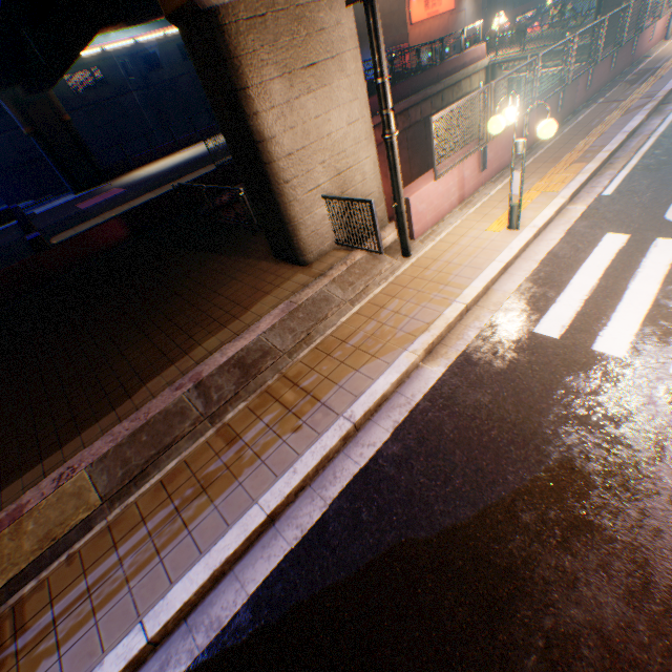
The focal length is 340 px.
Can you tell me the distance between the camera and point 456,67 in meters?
22.5

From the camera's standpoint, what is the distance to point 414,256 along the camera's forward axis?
718cm

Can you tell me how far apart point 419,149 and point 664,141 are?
52.6 ft

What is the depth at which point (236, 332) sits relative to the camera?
256 inches

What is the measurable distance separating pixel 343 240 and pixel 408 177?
1742 centimetres

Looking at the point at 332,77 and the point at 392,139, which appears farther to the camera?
the point at 332,77

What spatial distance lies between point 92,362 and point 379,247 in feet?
21.2

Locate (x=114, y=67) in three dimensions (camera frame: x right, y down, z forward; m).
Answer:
(-23.06, -28.00, 35.06)

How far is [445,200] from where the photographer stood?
312 inches

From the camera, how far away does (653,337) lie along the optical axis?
4492 millimetres

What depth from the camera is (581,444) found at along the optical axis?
374 centimetres

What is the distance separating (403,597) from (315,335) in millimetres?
3932

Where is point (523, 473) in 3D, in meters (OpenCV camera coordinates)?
(2.05, 1.50, 3.68)

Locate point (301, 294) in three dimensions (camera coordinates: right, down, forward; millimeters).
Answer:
(-688, -837, 6777)

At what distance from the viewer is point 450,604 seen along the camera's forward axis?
119 inches

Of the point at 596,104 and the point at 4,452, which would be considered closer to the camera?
the point at 4,452

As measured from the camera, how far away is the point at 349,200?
6.75m

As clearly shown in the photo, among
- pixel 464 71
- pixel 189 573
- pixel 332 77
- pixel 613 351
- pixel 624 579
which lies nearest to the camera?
pixel 624 579

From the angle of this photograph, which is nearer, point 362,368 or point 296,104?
point 362,368

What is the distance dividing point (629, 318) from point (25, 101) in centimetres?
3465

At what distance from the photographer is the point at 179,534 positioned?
395cm

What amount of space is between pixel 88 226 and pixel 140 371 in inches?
618

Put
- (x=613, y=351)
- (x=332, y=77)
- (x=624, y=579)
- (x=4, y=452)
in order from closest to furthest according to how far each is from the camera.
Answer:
(x=624, y=579) → (x=613, y=351) → (x=4, y=452) → (x=332, y=77)
